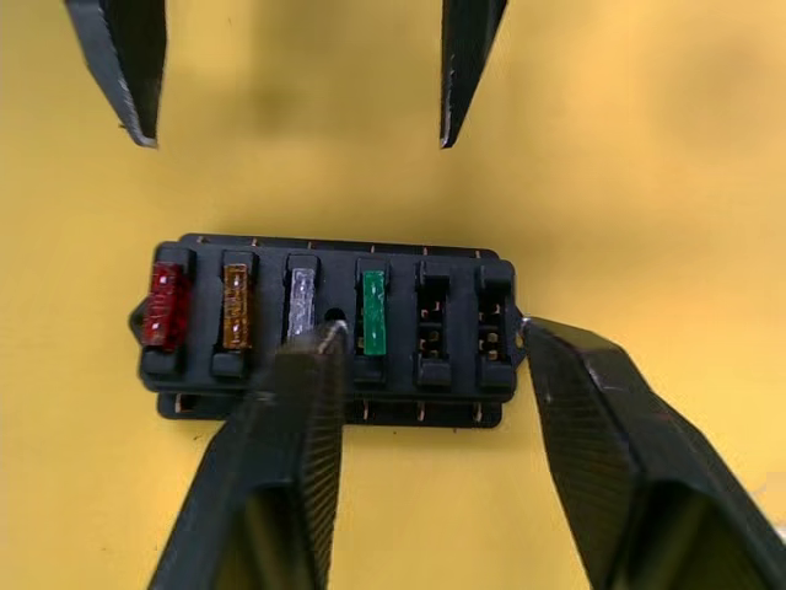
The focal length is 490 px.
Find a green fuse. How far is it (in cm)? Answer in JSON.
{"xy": [375, 338], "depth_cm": 11.2}
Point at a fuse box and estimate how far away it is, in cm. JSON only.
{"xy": [430, 312], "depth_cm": 12.0}
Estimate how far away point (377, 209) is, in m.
0.143
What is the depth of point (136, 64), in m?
0.098
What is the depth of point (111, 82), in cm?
9.6
